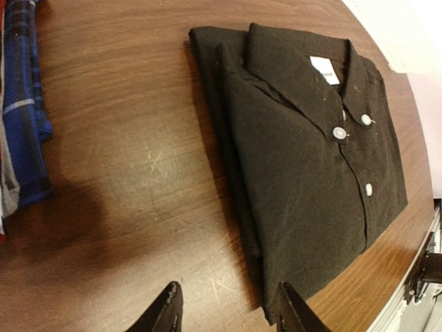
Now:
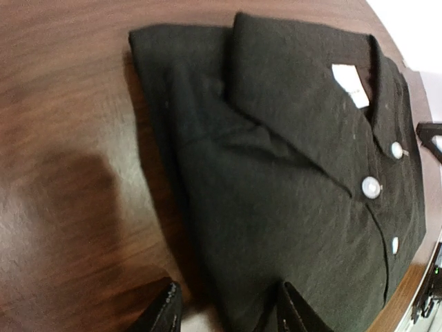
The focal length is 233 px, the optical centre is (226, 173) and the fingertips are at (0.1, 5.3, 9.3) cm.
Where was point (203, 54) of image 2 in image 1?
[232, 44]
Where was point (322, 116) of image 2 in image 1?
[301, 82]
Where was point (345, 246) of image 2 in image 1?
[324, 170]
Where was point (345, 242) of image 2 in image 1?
[324, 167]
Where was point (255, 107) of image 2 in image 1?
[260, 72]
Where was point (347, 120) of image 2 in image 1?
[319, 88]
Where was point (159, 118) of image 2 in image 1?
[208, 74]
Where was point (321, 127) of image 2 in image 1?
[300, 88]
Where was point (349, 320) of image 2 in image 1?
[334, 239]
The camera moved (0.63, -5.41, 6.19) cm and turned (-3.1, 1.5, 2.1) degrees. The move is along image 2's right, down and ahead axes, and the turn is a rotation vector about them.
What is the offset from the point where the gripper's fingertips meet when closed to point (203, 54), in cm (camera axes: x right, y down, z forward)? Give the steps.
Same point in image 1: (232, 44)
Lens distortion: too large to triangulate
Estimated depth ≈ 8.4 cm
Right of the camera ≈ -0.9 cm
Down from the camera ≈ -4.7 cm
From the fingertips = (right, down, depth) − fingertips = (-0.9, -4.7, 8.4) − (0.1, 5.3, 9.3) = (-1.0, -10.0, -0.9) cm
Between the fingers? no
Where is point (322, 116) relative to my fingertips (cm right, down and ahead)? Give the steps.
Same point in image 1: (301, 82)
Lens distortion: too large to triangulate
Estimated depth ≈ 9.8 cm
Right of the camera ≈ 4.4 cm
Down from the camera ≈ -2.6 cm
From the fingertips = (right, down, depth) − fingertips = (4.4, -2.6, 9.8) − (0.1, 5.3, 9.3) = (4.3, -7.9, 0.5) cm
Between the fingers? no
